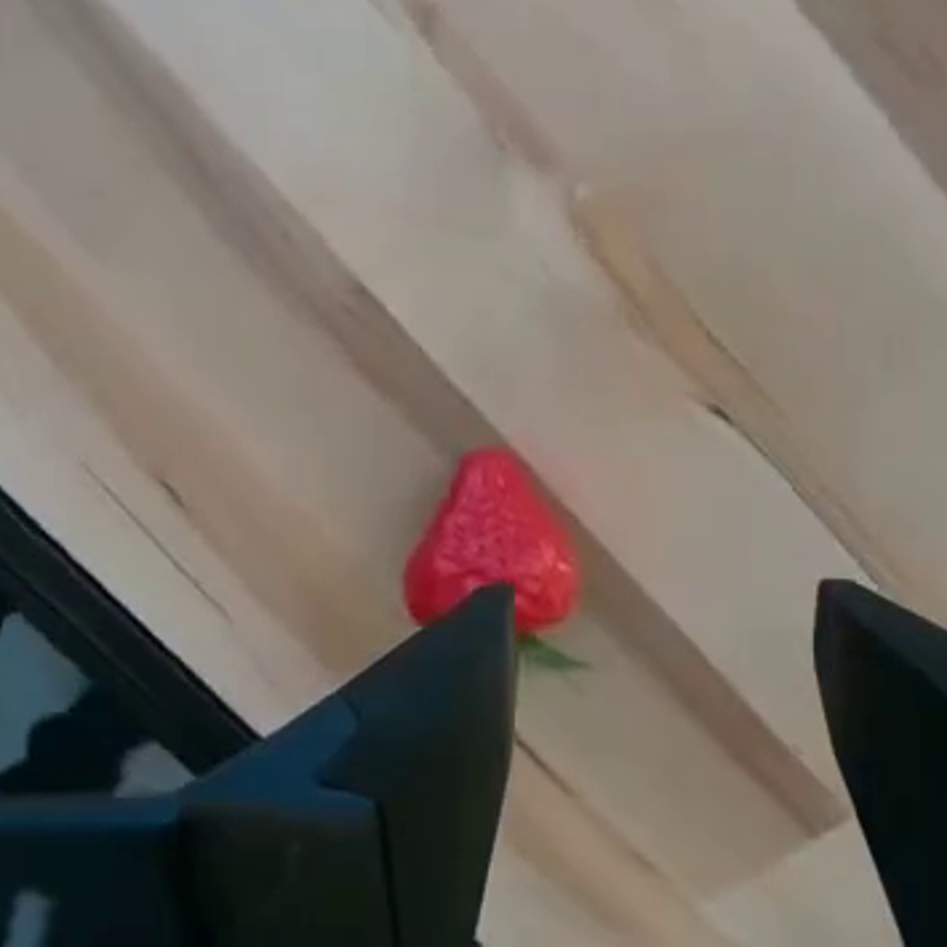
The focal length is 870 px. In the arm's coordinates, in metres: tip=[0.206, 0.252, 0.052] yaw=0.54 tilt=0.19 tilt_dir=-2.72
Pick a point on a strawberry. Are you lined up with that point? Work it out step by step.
Strawberry: at (492, 545)
Going straight down, the gripper lands at: (705, 460)
Offset right in the picture ≈ -0.035 m
Offset up in the picture ≈ -0.008 m
Picture right, in the arm's axes = (cos(yaw), sin(yaw)) = (cos(0.54), sin(0.54)) = (0.858, 0.514)
Picture up, in the arm's axes = (-sin(yaw), cos(yaw)) = (-0.514, 0.858)
Move = offset right × picture right + offset up × picture up = -0.035 × (0.858, 0.514) + (-0.008) × (-0.514, 0.858) = (-0.026, -0.025) m
New position = tip + move = (0.206, 0.252) + (-0.026, -0.025) = (0.180, 0.227) m
Length of the move = √((-0.026)² + (-0.025)²) = 0.036 m
Lined up (within 0.02 m)? 0.036 ≥ 0.02, so no
